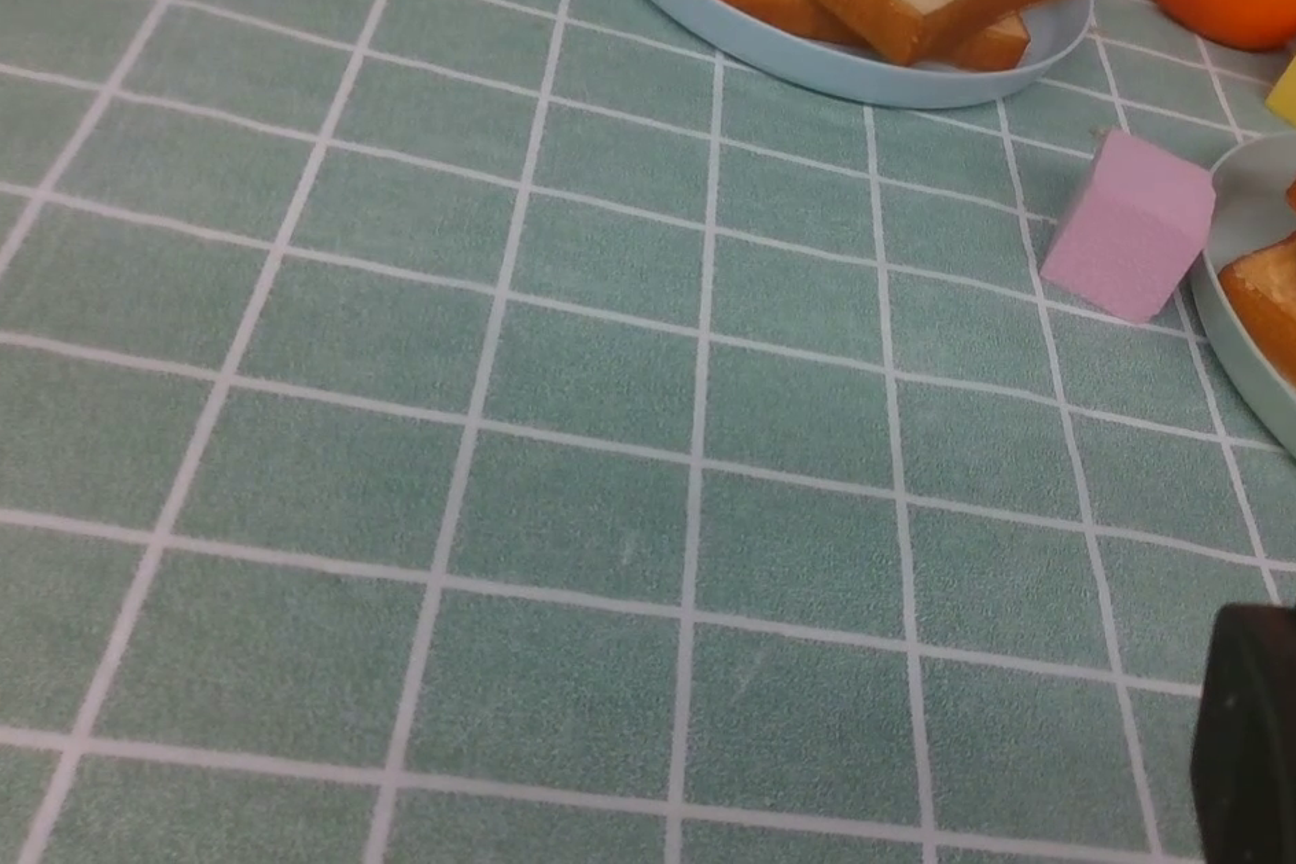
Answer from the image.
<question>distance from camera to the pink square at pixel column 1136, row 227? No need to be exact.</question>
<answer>0.35 m</answer>
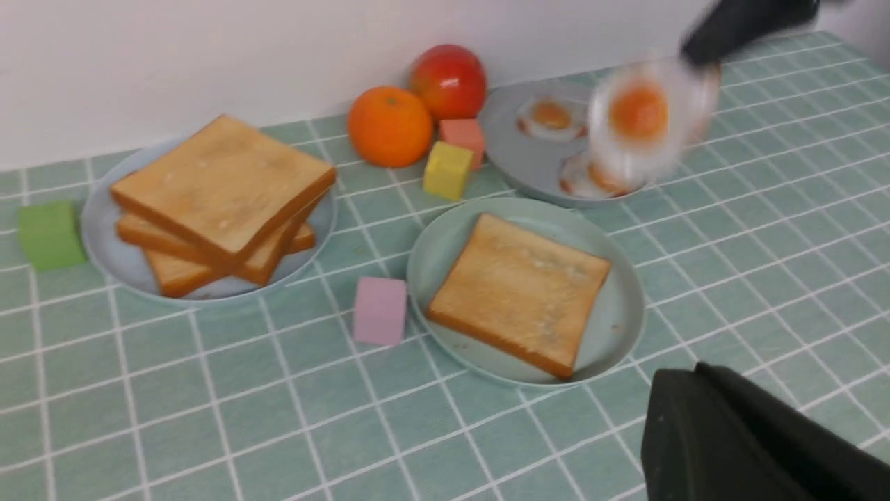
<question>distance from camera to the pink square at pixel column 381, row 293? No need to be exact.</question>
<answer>0.45 m</answer>
